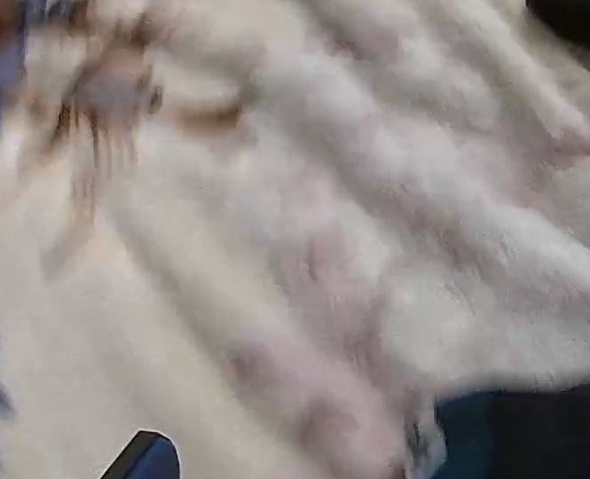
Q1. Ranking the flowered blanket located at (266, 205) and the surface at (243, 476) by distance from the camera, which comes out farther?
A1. The flowered blanket located at (266, 205) is deeper.

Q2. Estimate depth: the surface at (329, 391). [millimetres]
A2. Close to 161 millimetres.

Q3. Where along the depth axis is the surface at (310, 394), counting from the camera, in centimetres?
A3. The depth is 16 centimetres.

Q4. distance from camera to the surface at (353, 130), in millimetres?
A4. 193 millimetres from the camera.

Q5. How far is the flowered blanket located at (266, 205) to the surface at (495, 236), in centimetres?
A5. Somewhere around 8 centimetres.

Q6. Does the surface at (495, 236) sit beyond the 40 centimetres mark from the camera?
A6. no

